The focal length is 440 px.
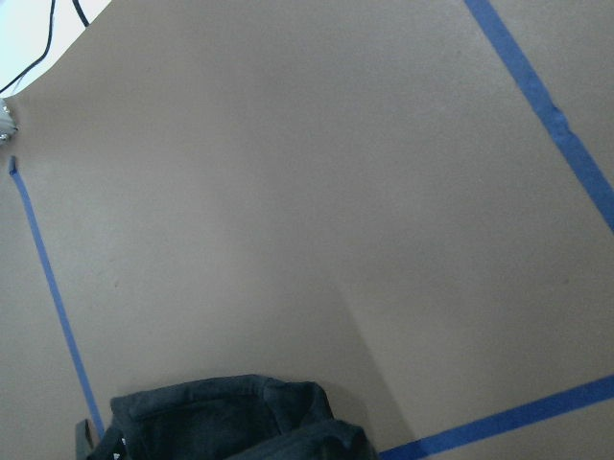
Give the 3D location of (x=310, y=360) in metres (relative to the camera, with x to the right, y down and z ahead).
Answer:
(0.001, 0.084, 0.281)

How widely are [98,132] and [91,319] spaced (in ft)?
0.52

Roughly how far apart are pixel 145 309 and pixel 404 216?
21.5 centimetres

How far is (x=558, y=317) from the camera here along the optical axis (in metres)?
0.22

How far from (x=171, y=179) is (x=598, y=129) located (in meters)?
0.28

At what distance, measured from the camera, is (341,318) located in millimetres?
273

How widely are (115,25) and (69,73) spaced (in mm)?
65

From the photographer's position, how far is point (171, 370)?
0.33 metres

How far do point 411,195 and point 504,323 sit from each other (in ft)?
0.28

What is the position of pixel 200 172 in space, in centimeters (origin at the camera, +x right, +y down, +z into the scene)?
(-7.9, -4.1, 32.5)

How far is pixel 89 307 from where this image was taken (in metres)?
0.38

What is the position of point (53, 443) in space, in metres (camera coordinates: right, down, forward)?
(-0.227, 0.191, 0.392)

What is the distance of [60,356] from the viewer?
0.39 m

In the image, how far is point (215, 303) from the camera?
0.32 meters

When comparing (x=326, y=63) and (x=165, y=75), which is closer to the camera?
(x=326, y=63)

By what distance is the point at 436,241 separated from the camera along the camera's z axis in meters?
0.25

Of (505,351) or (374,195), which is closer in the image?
(505,351)

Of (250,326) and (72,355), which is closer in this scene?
(250,326)

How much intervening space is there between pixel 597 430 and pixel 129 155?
356 mm

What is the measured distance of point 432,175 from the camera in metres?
0.25

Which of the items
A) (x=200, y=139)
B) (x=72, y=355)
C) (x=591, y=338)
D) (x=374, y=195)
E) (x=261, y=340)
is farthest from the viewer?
(x=72, y=355)

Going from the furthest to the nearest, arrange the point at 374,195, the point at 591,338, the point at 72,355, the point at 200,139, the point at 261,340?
the point at 72,355 > the point at 200,139 > the point at 261,340 > the point at 374,195 > the point at 591,338

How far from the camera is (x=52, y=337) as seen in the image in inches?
15.59
